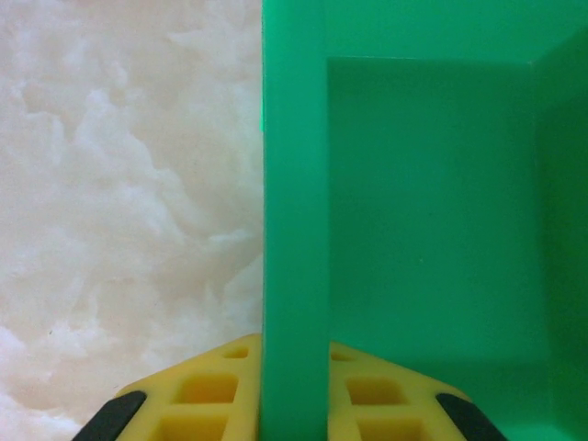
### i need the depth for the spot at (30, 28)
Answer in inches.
5.1 inches.

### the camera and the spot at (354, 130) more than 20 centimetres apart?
No.

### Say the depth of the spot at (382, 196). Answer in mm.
137 millimetres.

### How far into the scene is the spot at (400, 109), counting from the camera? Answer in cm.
13.9 centimetres.

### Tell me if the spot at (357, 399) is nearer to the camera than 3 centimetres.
No.

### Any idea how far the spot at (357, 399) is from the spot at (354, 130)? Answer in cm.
9.8 centimetres.

